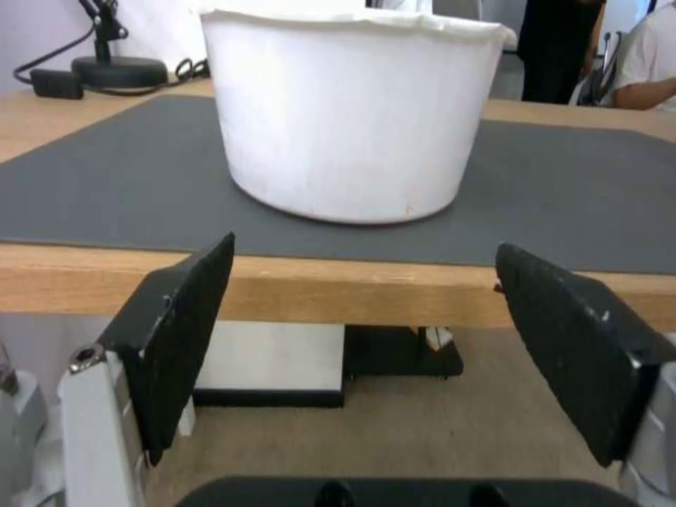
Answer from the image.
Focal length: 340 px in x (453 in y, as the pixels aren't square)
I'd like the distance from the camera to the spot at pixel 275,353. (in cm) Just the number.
105
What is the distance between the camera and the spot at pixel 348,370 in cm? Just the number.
116
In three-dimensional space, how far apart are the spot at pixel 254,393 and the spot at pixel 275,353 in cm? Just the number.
13
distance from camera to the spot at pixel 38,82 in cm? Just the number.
46
